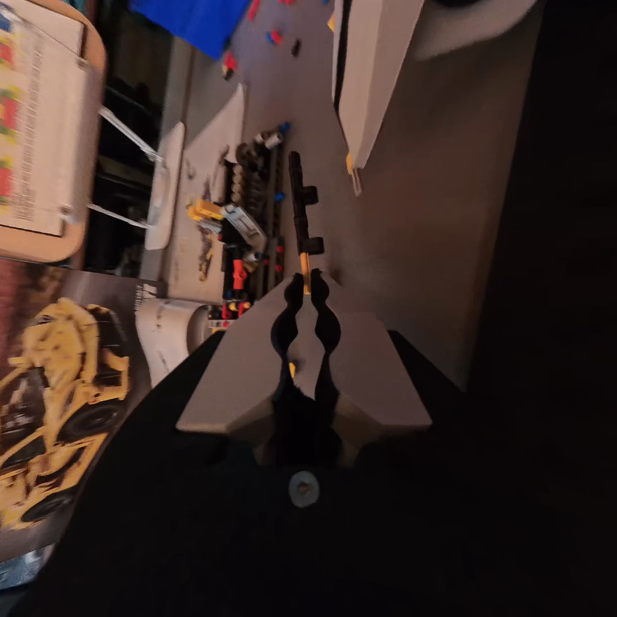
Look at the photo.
Question: Between the spot at pixel column 455, row 155 and the spot at pixel column 234, row 276, what's closest to the camera?
Answer: The spot at pixel column 455, row 155 sits closer.

Question: Estimate how far from the lens the spot at pixel column 87, row 370 is.
Answer: Depth: 37.6 centimetres.

Question: Depth of the spot at pixel column 200, row 69 from the viewer?
Answer: Around 41.8 centimetres.

Question: The spot at pixel column 89, row 366 or the spot at pixel column 100, row 27, farther from camera?
Answer: That would be the spot at pixel column 100, row 27.

Question: How far off is the spot at pixel column 327, row 442 from whoever took this picture?
Answer: 16.6 centimetres.

